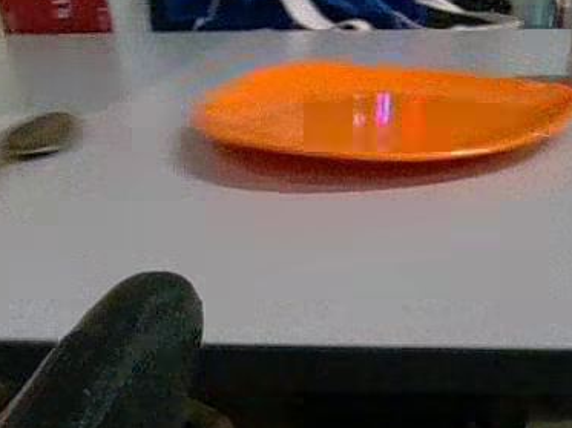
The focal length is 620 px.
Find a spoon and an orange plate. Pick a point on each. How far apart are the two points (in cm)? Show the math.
Spoon: pixel (40, 135), depth ≈ 34.1 cm
Orange plate: pixel (310, 109), depth ≈ 39.6 cm
Offset across the image ≈ 14.8 cm
Depth offset = 39.6 − 34.1 = 5.5 cm
Straight-line distance = √(offset across the image² + depth offset²) = √(14.8² + 5.5²) = 15.8 cm
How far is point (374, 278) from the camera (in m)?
0.212
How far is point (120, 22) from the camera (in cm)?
82.2
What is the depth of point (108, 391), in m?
0.065
